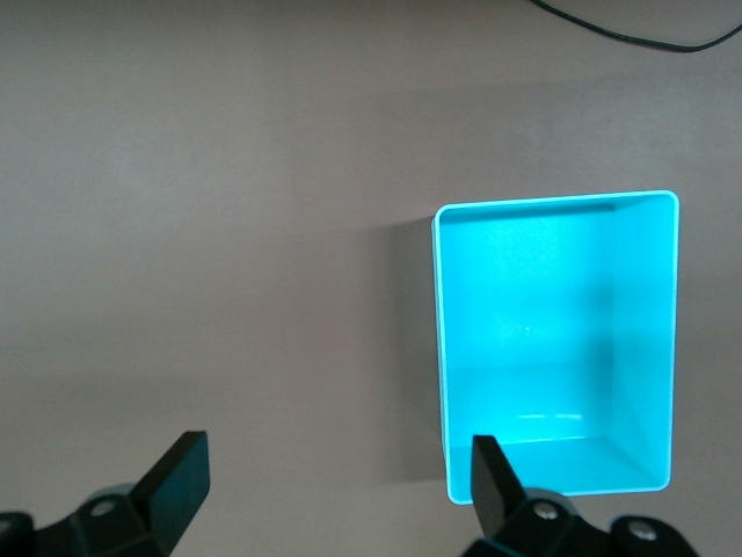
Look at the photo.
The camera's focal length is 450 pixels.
The turquoise bin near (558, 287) lies roughly 44.2 cm from the fingertips.
